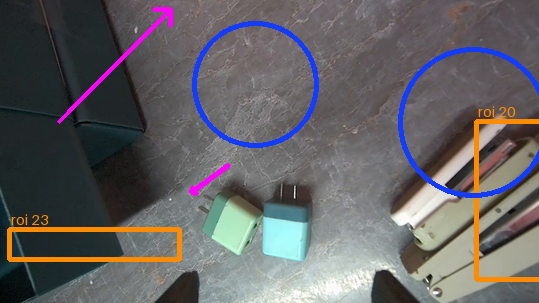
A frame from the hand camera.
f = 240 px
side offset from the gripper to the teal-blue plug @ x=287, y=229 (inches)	right by 0.1
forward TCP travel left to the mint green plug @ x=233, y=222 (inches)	4.3
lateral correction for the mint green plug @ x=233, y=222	left
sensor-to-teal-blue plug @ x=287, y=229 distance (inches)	8.2
